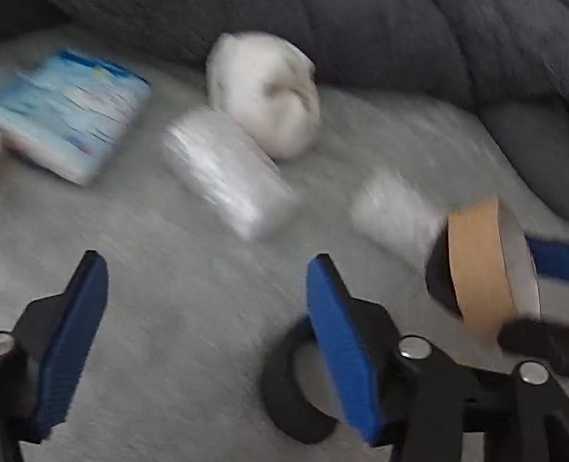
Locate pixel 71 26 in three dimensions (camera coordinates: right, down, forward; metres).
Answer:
(-0.129, -0.123, 0.221)

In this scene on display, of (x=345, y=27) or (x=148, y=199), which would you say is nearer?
(x=148, y=199)

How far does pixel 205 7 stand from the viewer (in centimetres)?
20.2

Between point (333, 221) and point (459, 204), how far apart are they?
4.16 inches

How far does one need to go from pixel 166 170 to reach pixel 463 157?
22.4 cm

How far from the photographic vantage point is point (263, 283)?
177mm

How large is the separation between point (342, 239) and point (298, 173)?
1.70 inches

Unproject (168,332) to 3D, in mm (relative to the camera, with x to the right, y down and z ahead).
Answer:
(-40, 37, 148)

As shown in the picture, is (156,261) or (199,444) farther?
(156,261)

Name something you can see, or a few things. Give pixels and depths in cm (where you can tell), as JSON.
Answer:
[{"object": "black ring", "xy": [291, 390]}, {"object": "rolled white sock", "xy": [267, 93], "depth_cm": 20.0}, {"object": "blue-and-white tissue pack", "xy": [69, 114], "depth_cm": 16.9}]

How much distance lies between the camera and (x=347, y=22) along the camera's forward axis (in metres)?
0.252

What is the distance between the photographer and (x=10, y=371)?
67 mm

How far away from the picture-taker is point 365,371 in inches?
3.20

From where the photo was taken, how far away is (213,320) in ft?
0.520

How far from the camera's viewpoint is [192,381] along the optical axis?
0.141m

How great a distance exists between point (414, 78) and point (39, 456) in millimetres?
326

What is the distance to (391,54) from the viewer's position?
28.1 cm

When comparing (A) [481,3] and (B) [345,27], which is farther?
(A) [481,3]
